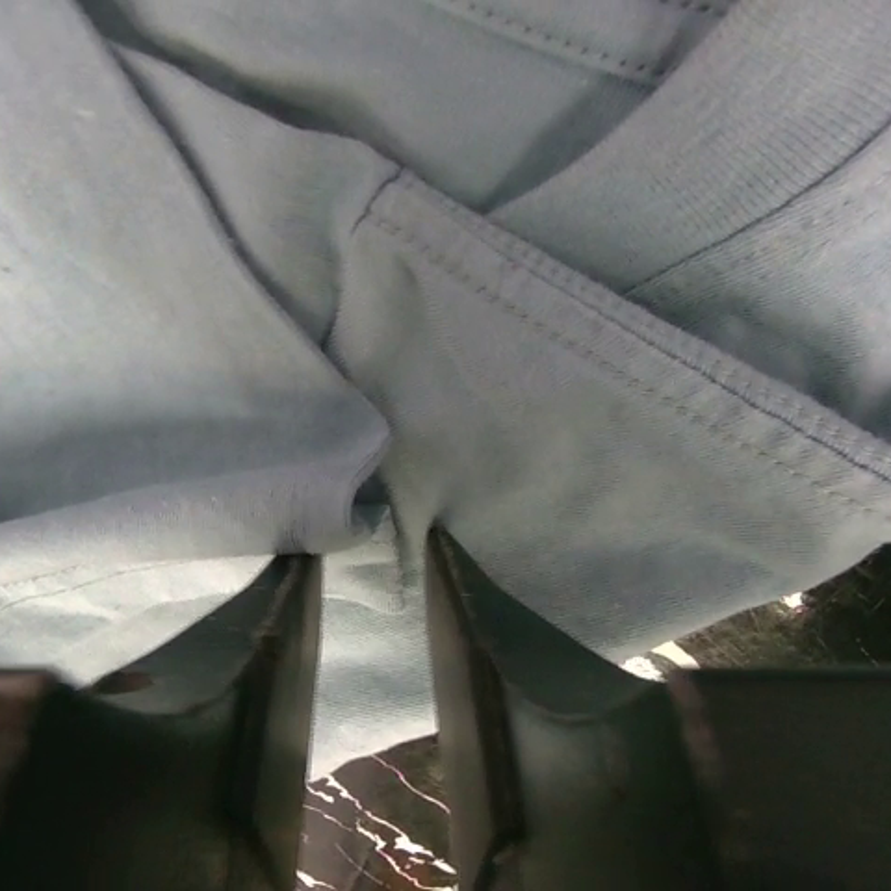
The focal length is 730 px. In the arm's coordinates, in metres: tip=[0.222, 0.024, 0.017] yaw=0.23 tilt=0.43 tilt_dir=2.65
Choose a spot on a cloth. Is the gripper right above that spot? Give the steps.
Cloth: at (173, 292)
Spot straight below the gripper: (371, 548)
Gap right in the picture: about -0.033 m
Gap up in the picture: about 0.053 m
Picture right, in the arm's axes = (cos(yaw), sin(yaw)) = (cos(0.23), sin(0.23)) = (0.974, 0.228)
Picture up, in the arm's axes = (-sin(yaw), cos(yaw)) = (-0.228, 0.974)
Move = gap right * picture right + gap up * picture up = -0.033 * (0.974, 0.228) + 0.053 * (-0.228, 0.974) = (-0.044, 0.044) m
Target = tip + move = (0.222, 0.024) + (-0.044, 0.044) = (0.178, 0.068) m
Distance to move = sqrt((-0.044)^2 + 0.044^2) = 0.062 m
Lined up (within 0.02 m)? 0.062 >= 0.02, so no
